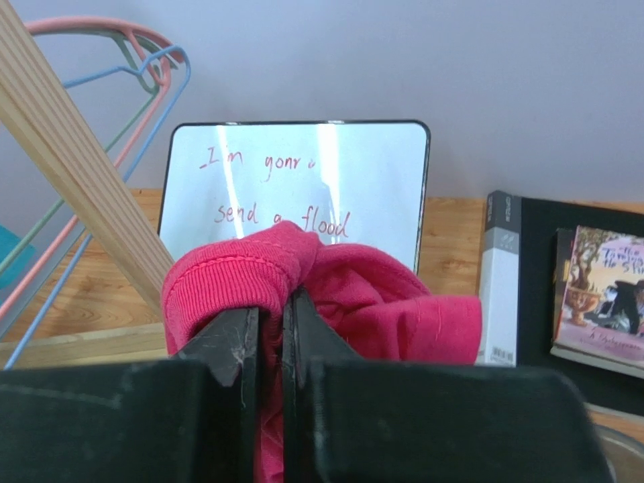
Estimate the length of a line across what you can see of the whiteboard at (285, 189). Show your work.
Real span ≈ 41.7 cm
Endpoints: (164, 184), (424, 196)
Span in the image = sqrt((424 - 164)^2 + (196 - 184)^2) = 260 px
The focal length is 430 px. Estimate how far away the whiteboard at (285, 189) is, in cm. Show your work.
Depth = focal length * real span / span in the image = 430 * 41.7 / 260 = 69.0 cm
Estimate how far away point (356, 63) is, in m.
0.628
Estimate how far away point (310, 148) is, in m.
0.645
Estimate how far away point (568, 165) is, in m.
0.646
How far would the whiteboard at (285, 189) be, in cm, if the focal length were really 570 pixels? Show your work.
Depth = focal length * real span / span in the image = 570 * 41.7 / 260 = 91.4 cm
